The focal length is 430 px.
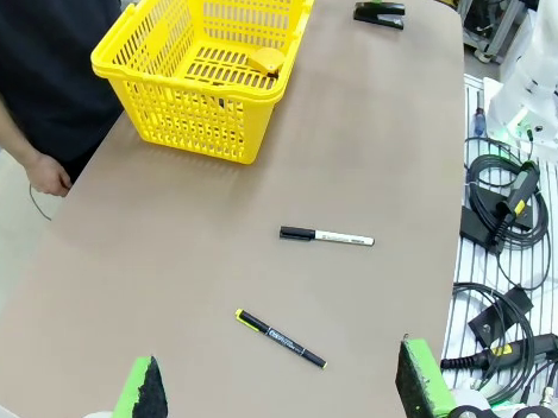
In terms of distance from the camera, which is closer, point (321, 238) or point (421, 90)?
point (321, 238)

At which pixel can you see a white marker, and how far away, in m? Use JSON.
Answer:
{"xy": [326, 235], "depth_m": 0.612}

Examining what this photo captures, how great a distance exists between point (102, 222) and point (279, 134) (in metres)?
0.315

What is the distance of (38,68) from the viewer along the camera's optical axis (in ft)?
2.097

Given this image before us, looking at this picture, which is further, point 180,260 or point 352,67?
point 352,67

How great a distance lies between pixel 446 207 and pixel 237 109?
373 mm

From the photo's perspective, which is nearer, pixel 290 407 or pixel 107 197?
pixel 290 407

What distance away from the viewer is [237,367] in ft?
1.677

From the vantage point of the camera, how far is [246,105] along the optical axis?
0.514m

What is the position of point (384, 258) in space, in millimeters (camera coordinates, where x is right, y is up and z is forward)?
(154, -70, 610)

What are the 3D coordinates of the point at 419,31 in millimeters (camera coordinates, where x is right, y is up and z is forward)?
(333, 418, 920)

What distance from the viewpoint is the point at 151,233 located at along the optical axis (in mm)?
595

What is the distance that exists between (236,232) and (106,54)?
307mm

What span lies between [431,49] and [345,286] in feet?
2.019

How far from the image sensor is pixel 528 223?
2.723ft

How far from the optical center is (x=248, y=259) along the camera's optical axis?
588 mm

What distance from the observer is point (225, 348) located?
0.522 m

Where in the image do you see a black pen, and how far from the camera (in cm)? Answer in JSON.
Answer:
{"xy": [281, 337], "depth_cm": 53.0}

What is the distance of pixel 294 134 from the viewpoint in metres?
0.712
